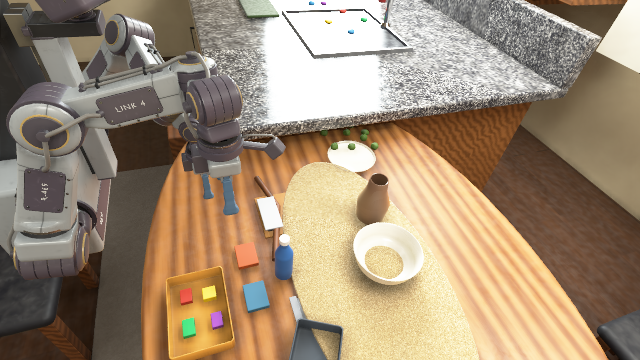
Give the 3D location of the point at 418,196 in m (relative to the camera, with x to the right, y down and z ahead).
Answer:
(0.372, 0.062, 1.344)

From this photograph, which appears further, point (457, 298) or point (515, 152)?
point (515, 152)

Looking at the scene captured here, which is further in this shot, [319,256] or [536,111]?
[536,111]

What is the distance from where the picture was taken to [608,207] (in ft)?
8.36

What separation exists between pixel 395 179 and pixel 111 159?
0.98m

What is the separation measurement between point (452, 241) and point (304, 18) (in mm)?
1636

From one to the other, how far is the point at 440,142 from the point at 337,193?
0.89m

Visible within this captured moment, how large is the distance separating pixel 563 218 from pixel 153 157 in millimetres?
2877

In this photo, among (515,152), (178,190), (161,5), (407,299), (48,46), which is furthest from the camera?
(161,5)

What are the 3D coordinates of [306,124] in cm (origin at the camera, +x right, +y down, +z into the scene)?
(-5.3, -21.9, 140.5)

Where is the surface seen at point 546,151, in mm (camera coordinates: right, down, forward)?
(1902, -239, 2987)

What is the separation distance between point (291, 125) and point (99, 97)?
923 millimetres

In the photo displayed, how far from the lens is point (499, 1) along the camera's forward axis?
204.0 cm

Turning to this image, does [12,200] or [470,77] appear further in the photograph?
[470,77]

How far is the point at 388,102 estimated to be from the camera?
1553mm

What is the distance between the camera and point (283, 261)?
97.1 cm

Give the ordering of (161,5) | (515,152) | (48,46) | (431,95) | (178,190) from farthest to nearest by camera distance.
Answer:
(161,5)
(515,152)
(431,95)
(178,190)
(48,46)

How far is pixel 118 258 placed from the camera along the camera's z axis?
6.233 feet

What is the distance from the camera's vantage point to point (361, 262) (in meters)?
1.08

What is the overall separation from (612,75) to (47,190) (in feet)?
10.55

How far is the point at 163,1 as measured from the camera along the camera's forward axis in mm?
3289

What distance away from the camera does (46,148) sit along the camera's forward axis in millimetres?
479

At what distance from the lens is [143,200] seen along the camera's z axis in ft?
7.23
